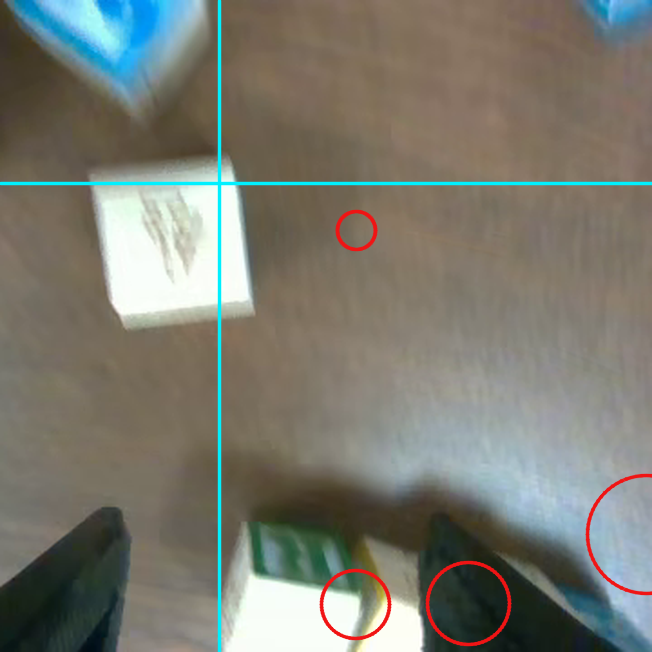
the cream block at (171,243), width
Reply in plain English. For the cream block at (171,243), the width is 31 mm.
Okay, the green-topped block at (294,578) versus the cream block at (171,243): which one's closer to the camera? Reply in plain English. For the green-topped block at (294,578) versus the cream block at (171,243), closer to the camera is the cream block.
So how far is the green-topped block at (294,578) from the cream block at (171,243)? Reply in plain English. Going straight from the green-topped block at (294,578) to the cream block at (171,243) covers 90 mm.
